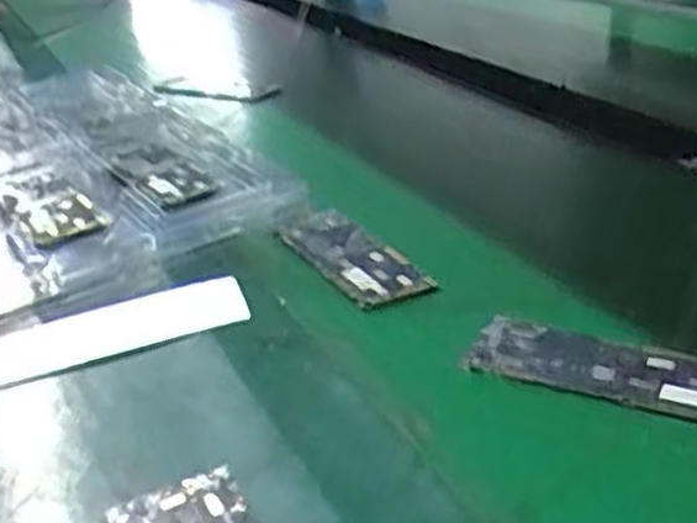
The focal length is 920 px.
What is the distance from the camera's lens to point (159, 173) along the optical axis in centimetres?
57.9

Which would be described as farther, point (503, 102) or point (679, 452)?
point (503, 102)

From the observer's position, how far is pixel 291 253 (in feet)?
1.679

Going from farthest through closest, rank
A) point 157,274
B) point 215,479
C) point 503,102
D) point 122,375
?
1. point 503,102
2. point 157,274
3. point 122,375
4. point 215,479

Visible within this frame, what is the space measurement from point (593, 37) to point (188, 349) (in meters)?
0.885

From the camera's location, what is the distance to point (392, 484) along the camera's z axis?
1.063ft

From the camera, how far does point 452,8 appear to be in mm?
1358

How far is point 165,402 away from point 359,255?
146 millimetres

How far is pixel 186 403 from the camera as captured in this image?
38.0 cm

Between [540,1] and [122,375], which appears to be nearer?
[122,375]

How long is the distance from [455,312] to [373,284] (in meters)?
0.048

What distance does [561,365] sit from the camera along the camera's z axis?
15.50 inches

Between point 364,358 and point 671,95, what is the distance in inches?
32.32

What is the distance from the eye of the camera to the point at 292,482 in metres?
0.329

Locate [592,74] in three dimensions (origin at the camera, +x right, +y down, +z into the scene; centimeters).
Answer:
(32.2, -24.6, 120.8)

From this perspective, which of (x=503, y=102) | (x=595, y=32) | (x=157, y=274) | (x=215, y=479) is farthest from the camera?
(x=595, y=32)

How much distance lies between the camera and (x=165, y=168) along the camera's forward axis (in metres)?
0.580

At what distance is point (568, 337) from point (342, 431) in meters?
0.121

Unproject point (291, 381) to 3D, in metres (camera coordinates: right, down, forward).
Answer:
(-0.024, 0.051, 0.387)

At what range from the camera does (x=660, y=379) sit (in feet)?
1.233

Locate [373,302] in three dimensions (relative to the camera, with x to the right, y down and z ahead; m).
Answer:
(0.012, 0.020, 0.455)

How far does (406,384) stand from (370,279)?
97mm

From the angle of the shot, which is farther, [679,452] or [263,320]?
[263,320]
